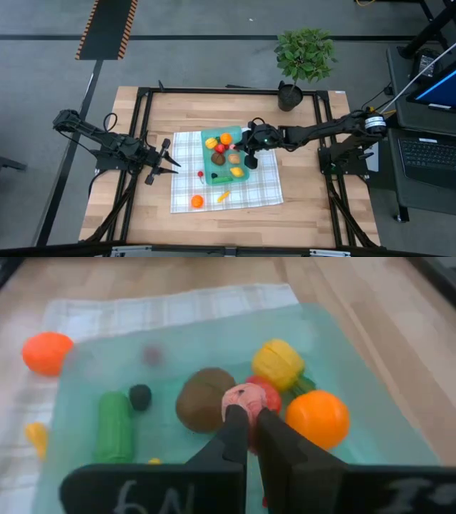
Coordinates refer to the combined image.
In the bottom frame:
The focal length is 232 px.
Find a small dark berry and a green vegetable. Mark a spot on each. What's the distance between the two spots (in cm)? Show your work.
Small dark berry: at (139, 396), depth ~ 23.8 cm
Green vegetable: at (114, 427), depth ~ 21.0 cm
Difference across the image ~ 2.9 cm
Depth difference = 23.8 - 21.0 = 2.8 cm
Total distance = sqrt(difference across the image**2 + depth difference**2) = sqrt(2.9**2 + 2.8**2) = 4.0 cm
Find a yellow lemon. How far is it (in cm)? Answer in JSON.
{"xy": [277, 362], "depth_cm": 22.9}
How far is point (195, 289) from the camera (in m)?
0.38
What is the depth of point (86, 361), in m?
0.22
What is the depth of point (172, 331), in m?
0.23
